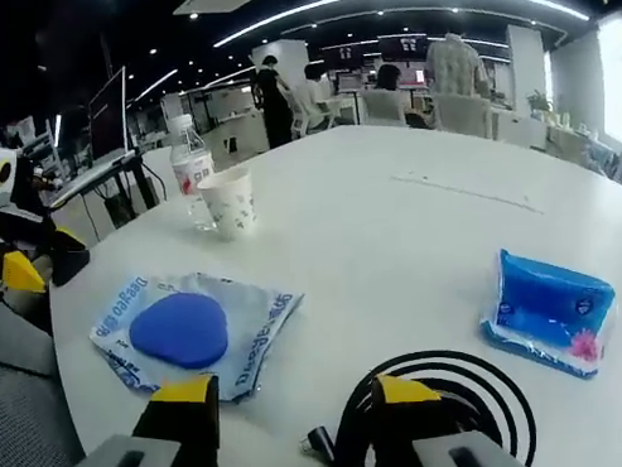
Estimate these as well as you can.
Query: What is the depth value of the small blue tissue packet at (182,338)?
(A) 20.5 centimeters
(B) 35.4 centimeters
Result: A
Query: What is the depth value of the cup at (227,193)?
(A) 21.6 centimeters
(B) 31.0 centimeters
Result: B
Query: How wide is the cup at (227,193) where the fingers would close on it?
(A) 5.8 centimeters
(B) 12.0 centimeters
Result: A
